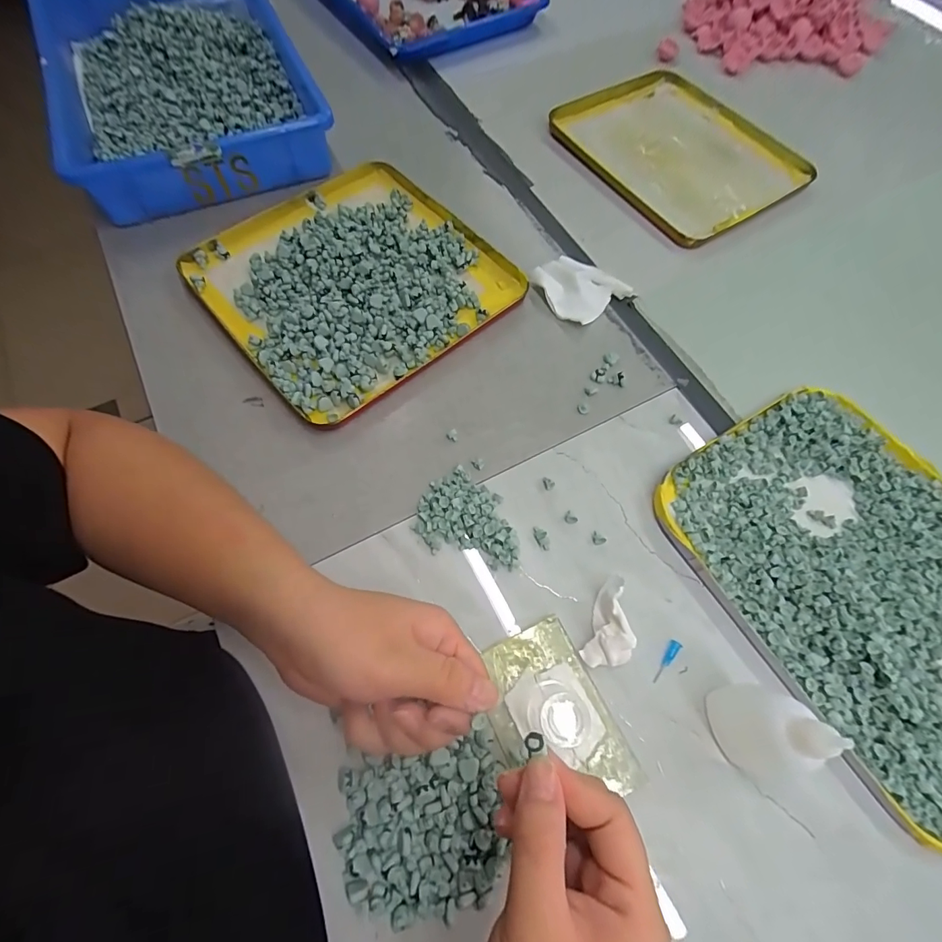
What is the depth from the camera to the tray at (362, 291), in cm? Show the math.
Edges: (245, 355), (450, 210)
True size across the line of sight ≈ 23.6 cm
Size in the image = √((450 − 245)² + (355 − 210)²) = 251 px
Focal length ≈ 450 px
Depth = focal length × true size / size in the image = 450 × 23.6 / 251 = 42.3 cm
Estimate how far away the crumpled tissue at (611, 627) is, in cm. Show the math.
Edges: (620, 577), (593, 667)
True size across the line of sight ≈ 6.2 cm
Size in the image = √((620 − 593)² + (667 − 577)²) = 94 px
Depth = focal length × true size / size in the image = 450 × 6.2 / 94 = 29.7 cm
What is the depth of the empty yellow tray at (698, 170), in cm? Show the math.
Edges: (549, 113), (815, 176)
True size across the line of sight ≈ 30.6 cm
Size in the image = √((815 − 549)² + (176 − 113)²) = 273 px
Depth = focal length × true size / size in the image = 450 × 30.6 / 273 = 50.4 cm
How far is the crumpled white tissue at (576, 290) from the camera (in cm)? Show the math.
Edges: (557, 317), (619, 279)
True size across the line of sight ≈ 6.8 cm
Size in the image = √((619 − 557)² + (317 − 279)²) = 73 px
Depth = focal length × true size / size in the image = 450 × 6.8 / 73 = 41.9 cm
